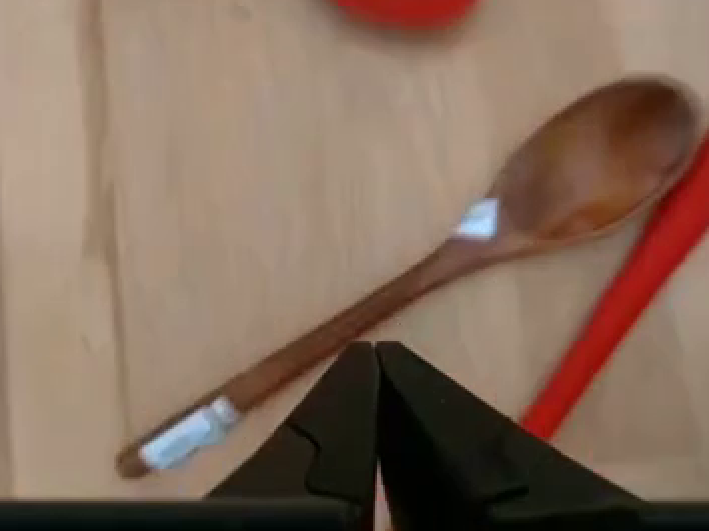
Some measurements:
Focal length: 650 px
For this image, is the slim red utensil near [658, 254] less than 0.1 metres away from the camera?
Answer:
no
Depth estimate for pixel [456, 108], please.
Answer:
Close to 0.231 metres.
I'd like the distance from the camera to pixel [282, 122].
Answer:
Estimated at 0.236 metres.
